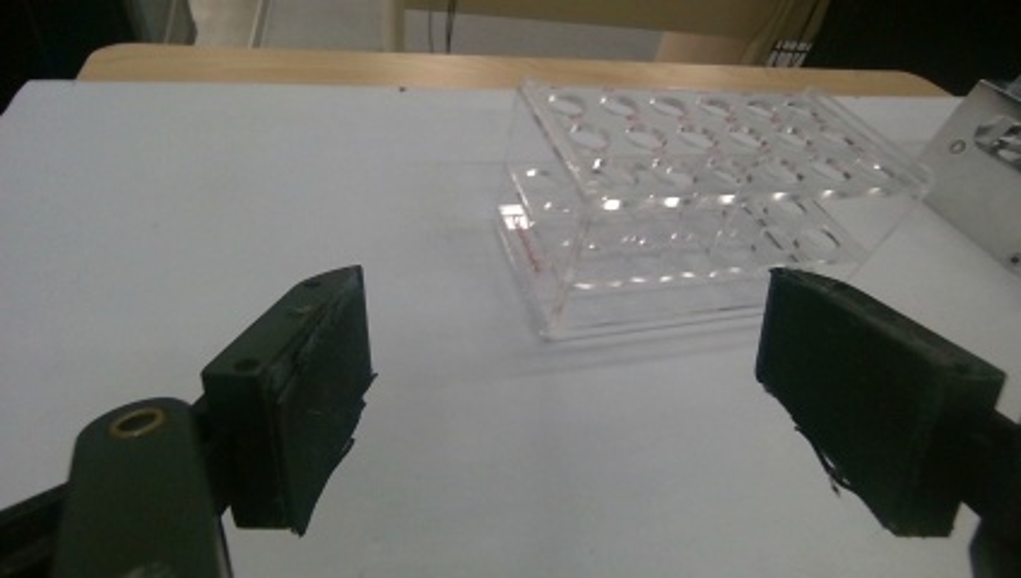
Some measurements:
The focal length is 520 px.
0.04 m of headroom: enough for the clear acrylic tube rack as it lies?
No

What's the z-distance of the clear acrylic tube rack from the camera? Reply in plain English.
In this image, the depth of the clear acrylic tube rack is roughly 0.171 m.

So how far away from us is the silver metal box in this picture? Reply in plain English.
The range from the camera to the silver metal box is 0.316 m.

